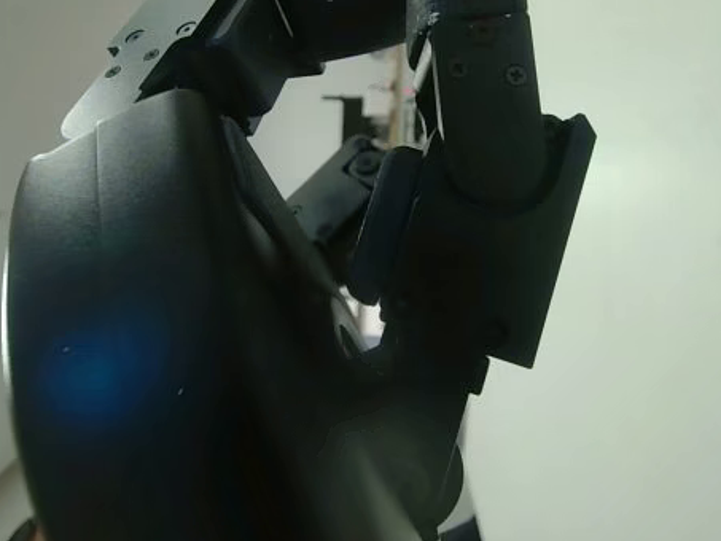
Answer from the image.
Between the spot at (712, 317) and the spot at (653, 352), the one more in the foreground is the spot at (712, 317).
